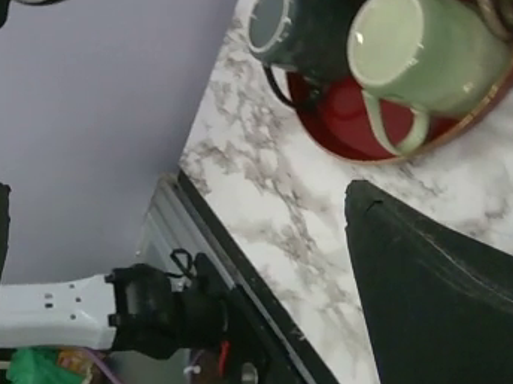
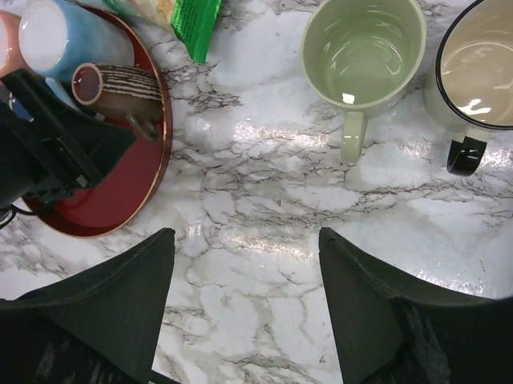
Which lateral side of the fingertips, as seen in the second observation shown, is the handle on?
right
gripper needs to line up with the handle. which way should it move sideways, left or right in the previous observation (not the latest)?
right
